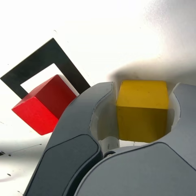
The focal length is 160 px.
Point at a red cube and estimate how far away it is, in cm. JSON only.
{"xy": [43, 103], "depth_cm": 13.8}
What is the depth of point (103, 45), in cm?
13.5
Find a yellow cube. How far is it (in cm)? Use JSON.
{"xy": [141, 114], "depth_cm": 11.8}
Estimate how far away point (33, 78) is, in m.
0.17
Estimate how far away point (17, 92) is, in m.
0.19
